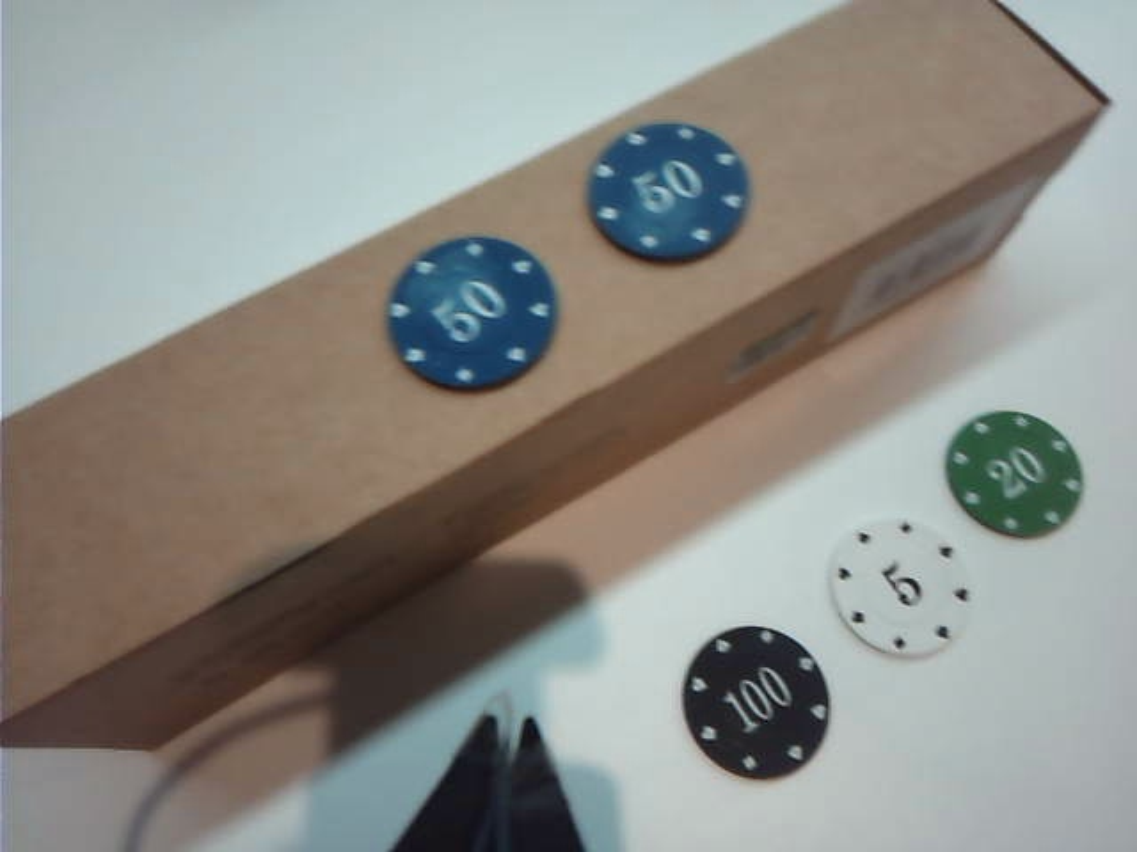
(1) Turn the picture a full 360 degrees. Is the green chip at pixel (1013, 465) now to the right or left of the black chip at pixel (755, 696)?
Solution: right
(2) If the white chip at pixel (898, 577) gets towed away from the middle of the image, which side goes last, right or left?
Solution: left
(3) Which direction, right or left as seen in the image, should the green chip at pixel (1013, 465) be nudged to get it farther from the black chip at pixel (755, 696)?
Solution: right
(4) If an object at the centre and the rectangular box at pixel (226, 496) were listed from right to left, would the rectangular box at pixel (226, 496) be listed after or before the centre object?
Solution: after
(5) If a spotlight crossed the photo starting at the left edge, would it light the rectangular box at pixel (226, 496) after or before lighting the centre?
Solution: before
